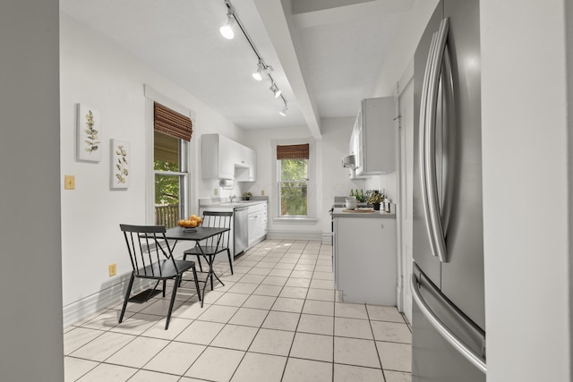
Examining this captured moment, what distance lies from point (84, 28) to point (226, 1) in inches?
57.5

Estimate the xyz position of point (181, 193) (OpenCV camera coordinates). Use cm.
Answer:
(-167, 4, 396)

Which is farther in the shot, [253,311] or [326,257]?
[326,257]

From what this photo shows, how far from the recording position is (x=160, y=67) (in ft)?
10.3

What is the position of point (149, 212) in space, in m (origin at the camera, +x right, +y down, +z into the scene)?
(-1.72, 0.27, 3.13)

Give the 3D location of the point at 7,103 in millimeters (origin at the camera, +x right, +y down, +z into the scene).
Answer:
(-425, -134, 380)

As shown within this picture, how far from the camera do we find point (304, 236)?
5.86 meters

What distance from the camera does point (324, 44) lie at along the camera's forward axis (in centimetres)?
267

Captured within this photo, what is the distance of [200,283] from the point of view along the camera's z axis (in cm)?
315

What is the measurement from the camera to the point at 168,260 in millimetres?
2725

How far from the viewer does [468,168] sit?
614 mm

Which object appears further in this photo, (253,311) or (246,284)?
(246,284)

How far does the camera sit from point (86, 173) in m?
2.34

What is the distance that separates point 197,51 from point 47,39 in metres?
2.72

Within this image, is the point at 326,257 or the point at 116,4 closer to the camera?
the point at 116,4

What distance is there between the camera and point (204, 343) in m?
1.92

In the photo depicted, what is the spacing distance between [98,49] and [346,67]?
2.75 meters

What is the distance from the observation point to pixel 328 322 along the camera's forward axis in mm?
2211

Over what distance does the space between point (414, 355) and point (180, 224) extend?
8.38 feet

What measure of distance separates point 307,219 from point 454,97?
17.2 feet

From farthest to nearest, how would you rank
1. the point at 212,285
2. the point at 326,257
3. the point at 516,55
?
the point at 326,257 → the point at 212,285 → the point at 516,55

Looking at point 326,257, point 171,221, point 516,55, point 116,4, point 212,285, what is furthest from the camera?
point 326,257

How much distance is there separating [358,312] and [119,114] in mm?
3224
